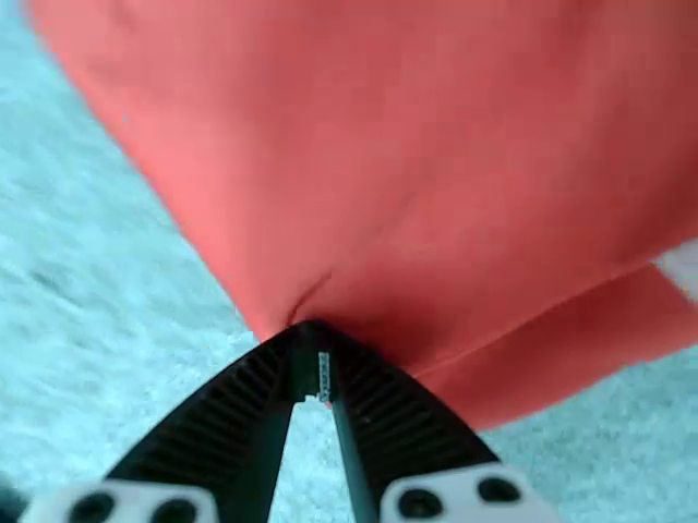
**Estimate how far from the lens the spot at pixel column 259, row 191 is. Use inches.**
The spot at pixel column 259, row 191 sits about 4.9 in away.

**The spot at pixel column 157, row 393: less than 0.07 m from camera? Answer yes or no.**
no

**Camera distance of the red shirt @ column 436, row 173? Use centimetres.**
It's roughly 12.3 cm from the lens.

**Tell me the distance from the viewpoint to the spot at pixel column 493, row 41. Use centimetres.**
Around 10.8 cm.

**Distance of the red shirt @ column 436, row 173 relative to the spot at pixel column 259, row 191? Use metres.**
Just about 0.044 m.

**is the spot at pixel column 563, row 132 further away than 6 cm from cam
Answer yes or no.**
yes

